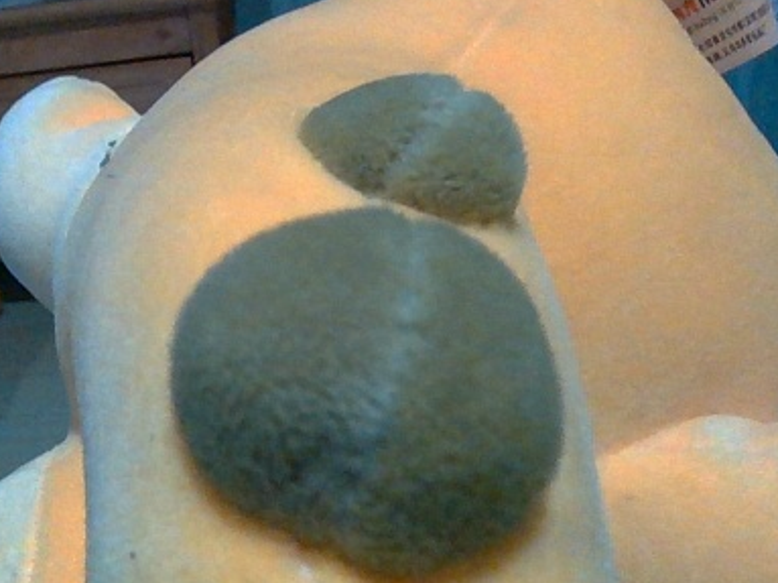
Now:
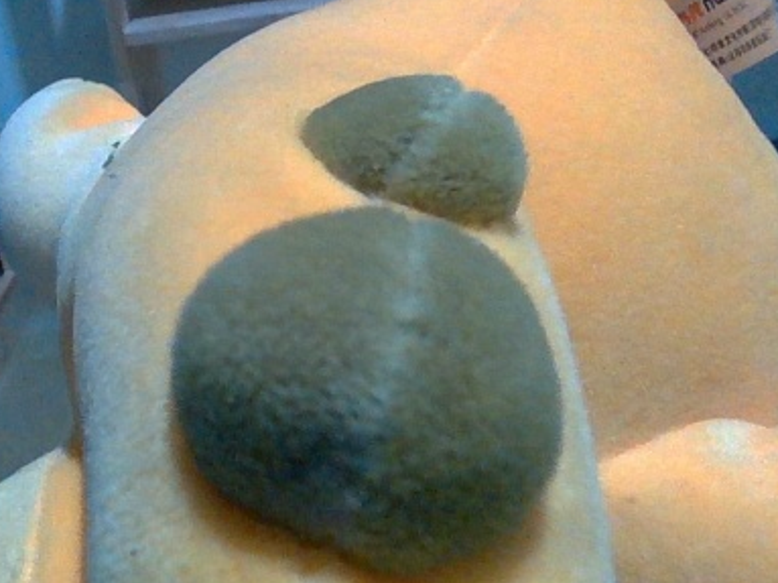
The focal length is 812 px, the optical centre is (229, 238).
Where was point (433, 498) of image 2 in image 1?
on the gripper
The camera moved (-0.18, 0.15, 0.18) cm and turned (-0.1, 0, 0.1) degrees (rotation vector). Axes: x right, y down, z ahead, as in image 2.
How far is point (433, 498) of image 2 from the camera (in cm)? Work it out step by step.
In image 1: it moves with the camera, so can't triangulate
Depth ≈ 6.0 cm
